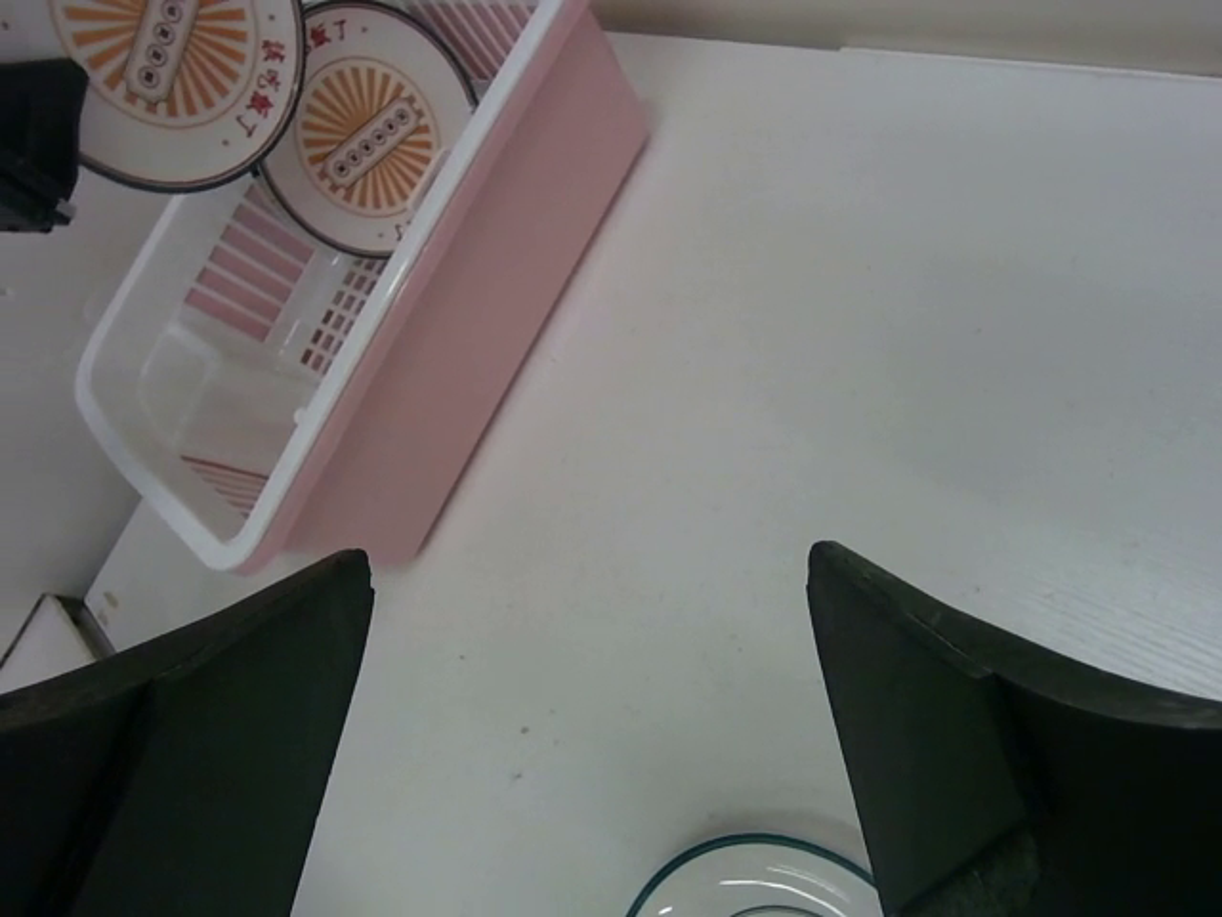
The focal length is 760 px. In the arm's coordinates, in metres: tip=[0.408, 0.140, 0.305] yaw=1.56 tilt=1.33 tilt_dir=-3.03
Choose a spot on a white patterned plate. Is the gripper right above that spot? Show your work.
White patterned plate: at (193, 77)
Spot straight below the gripper: (867, 704)
Error right in the picture ≈ -0.285 m
Error up in the picture ≈ 0.345 m
Picture right, in the arm's axes = (cos(yaw), sin(yaw)) = (cos(1.56), sin(1.56)) = (0.011, 1.000)
Picture up, in the arm's axes = (-sin(yaw), cos(yaw)) = (-1.000, 0.011)
Move = error right * picture right + error up * picture up = -0.285 * (0.011, 1.000) + 0.345 * (-1.000, 0.011) = (-0.348, -0.281) m
Goal = tip + move = (0.408, 0.140) + (-0.348, -0.281) = (0.060, -0.141) m
Length of the move = sqrt((-0.348)^2 + (-0.281)^2) = 0.447 m
Lined up (within 0.02 m)? 0.447 >= 0.02, so no
